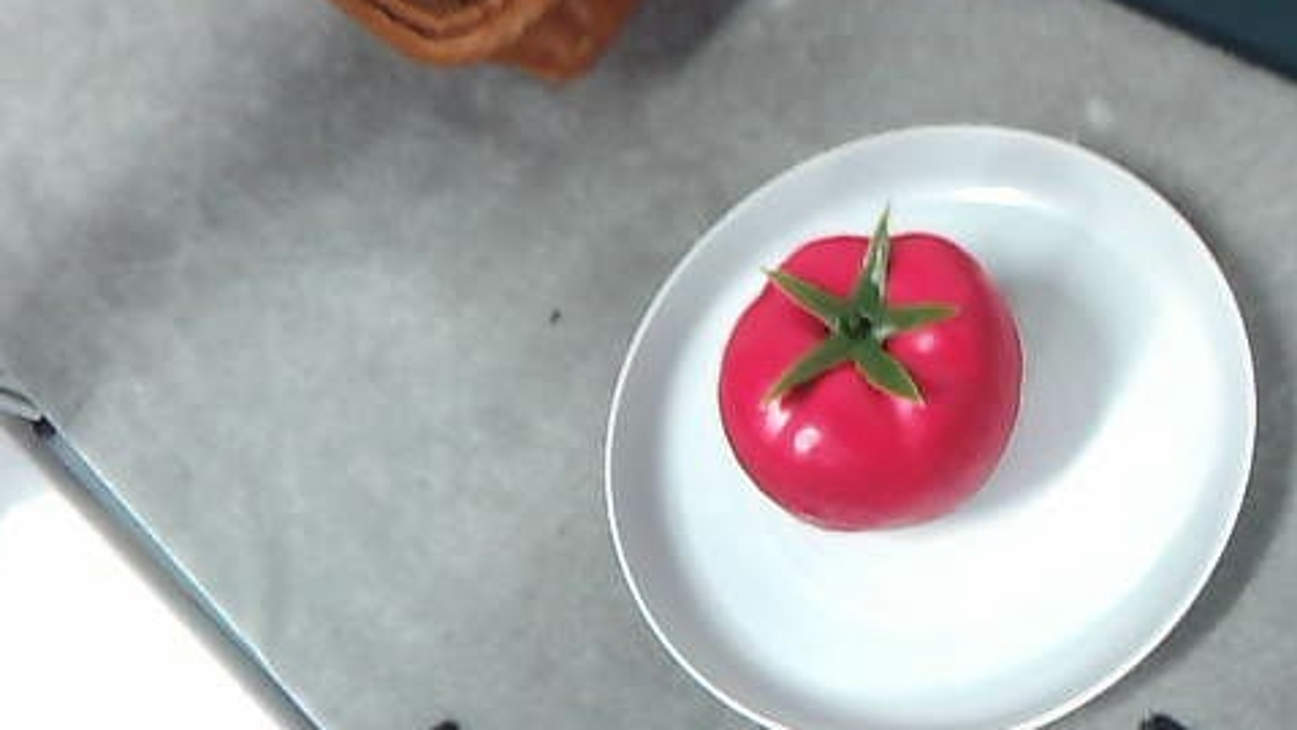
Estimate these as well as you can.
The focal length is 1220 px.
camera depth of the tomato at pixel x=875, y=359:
29.4 cm
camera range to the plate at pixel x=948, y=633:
33.3 cm
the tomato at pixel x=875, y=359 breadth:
7.5 cm
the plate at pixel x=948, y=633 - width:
18.4 cm
